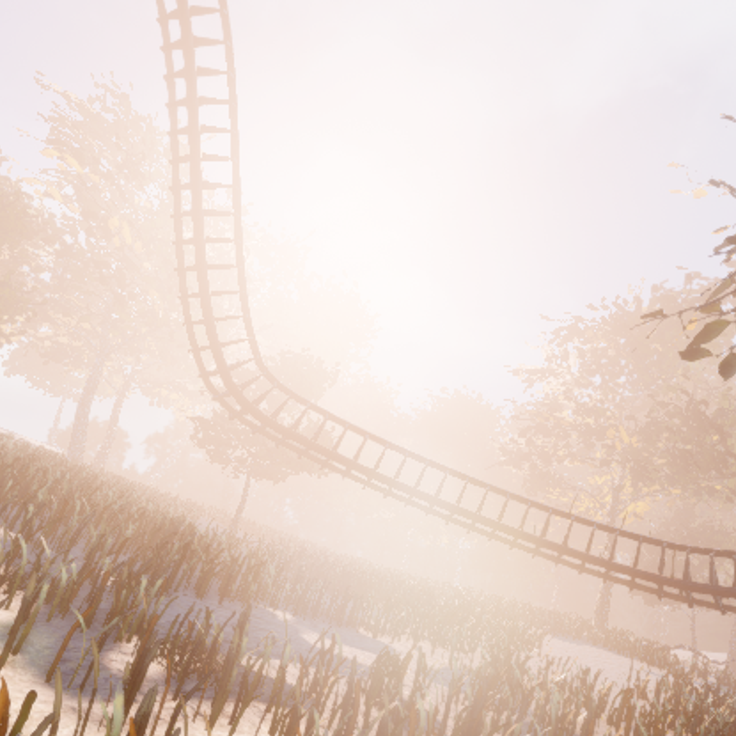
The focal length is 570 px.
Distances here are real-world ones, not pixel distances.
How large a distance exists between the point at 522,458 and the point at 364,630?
26.3 metres

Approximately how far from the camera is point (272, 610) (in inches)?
594

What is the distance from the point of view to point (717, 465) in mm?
32725

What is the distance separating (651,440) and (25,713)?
1429 inches

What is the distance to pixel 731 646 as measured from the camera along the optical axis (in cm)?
4482

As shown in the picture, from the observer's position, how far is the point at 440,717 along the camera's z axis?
9.85m

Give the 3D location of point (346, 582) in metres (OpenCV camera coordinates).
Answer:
(-0.82, 9.29, 23.60)

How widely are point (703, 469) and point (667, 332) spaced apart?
1000cm

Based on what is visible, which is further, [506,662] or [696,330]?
[696,330]

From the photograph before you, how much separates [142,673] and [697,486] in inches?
1573

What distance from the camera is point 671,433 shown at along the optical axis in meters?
34.1

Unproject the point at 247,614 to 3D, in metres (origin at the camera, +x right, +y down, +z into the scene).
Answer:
(-1.92, 4.04, 9.03)

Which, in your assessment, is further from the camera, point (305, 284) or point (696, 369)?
point (305, 284)

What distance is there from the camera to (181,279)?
20.9 meters

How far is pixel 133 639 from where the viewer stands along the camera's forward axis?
918cm

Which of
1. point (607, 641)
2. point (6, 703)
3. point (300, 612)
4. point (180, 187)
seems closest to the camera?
point (6, 703)

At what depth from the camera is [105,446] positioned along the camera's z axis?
153ft

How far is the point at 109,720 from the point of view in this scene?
536 cm

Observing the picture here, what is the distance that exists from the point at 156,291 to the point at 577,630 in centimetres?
3360

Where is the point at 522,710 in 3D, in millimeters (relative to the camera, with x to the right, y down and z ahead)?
(2375, 5254, 8015)

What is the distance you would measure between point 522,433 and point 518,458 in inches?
248

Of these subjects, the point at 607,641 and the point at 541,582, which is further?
the point at 541,582

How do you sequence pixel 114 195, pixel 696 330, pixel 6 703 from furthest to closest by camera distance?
1. pixel 114 195
2. pixel 696 330
3. pixel 6 703
